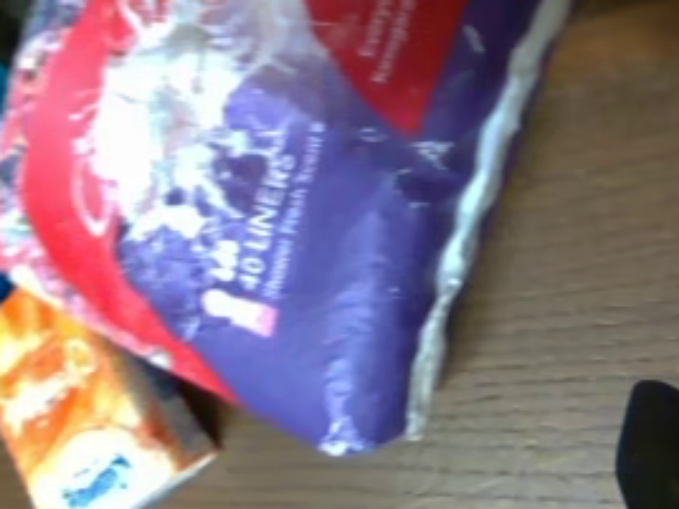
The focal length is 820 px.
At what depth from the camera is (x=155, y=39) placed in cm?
16.7

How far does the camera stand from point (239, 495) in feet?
0.790

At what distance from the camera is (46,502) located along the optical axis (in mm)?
232

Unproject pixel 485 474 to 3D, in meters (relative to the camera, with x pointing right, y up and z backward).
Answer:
(0.033, -0.052, -0.213)

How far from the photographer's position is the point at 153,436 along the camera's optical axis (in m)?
0.220

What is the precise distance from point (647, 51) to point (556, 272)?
53 millimetres

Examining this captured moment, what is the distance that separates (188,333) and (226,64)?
0.190 ft

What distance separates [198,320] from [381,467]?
0.075 metres

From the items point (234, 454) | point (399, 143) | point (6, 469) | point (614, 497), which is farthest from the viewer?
point (6, 469)

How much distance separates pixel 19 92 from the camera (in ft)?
0.639

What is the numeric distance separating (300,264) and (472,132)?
0.041 m

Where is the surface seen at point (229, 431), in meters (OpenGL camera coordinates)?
(-0.032, -0.051, -0.241)

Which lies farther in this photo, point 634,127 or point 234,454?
point 234,454

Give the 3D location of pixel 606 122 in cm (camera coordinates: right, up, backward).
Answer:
(5.9, 3.0, -19.6)

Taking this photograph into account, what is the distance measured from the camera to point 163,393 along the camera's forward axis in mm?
230

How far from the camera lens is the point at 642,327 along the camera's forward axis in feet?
0.646

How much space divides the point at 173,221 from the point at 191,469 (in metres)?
0.089

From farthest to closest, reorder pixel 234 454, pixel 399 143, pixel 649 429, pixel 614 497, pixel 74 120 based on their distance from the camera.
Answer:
1. pixel 234 454
2. pixel 614 497
3. pixel 74 120
4. pixel 399 143
5. pixel 649 429

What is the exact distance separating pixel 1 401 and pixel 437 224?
0.482 ft

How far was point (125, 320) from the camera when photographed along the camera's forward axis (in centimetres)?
18.3

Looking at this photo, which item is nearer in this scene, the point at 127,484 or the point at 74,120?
the point at 74,120

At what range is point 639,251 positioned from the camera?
19.6 cm

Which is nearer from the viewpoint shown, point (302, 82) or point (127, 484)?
point (302, 82)
